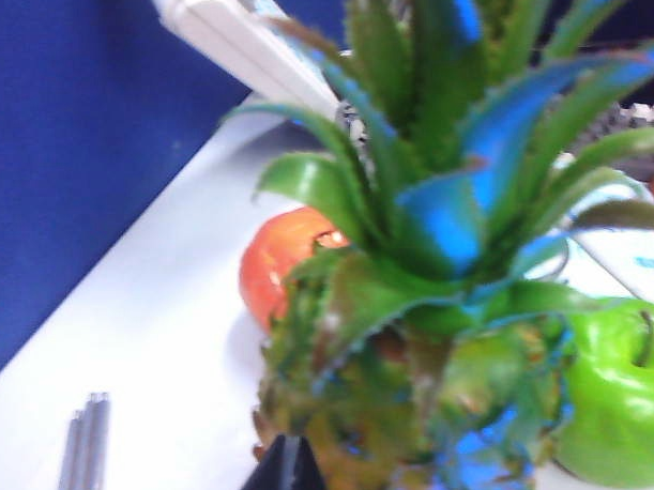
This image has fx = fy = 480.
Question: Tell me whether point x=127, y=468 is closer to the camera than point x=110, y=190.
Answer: Yes.

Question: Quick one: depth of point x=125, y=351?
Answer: 26.3 cm.

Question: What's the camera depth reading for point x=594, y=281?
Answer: 26.8 cm.

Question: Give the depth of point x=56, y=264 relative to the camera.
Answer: 27.1 cm.

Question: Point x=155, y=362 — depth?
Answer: 25.9 cm.

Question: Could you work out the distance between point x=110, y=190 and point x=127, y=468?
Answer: 16.9 cm.

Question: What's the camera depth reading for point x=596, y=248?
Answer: 29.0 cm.

